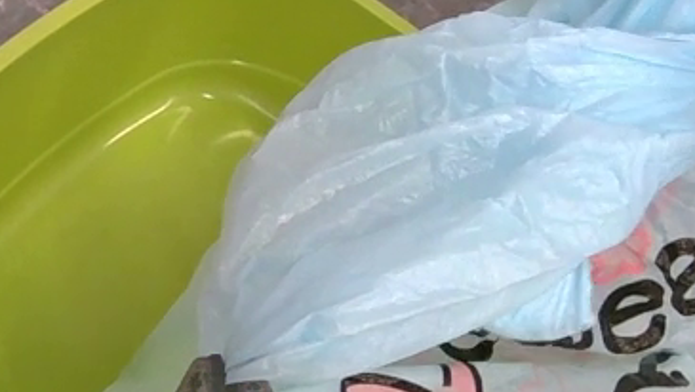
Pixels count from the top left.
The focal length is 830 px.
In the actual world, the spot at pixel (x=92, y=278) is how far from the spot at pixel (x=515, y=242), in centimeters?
Roughly 24.0 centimeters in a straight line.
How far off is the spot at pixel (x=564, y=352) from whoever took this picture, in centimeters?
Estimated at 22.2 centimeters.
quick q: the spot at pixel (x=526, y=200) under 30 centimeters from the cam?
yep
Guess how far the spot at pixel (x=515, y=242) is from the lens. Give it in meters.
Roughly 0.160 meters from the viewpoint.
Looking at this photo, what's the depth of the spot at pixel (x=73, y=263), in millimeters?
351 millimeters from the camera.
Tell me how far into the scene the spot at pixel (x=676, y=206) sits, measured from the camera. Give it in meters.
The spot at pixel (x=676, y=206) sits about 0.245 meters away.
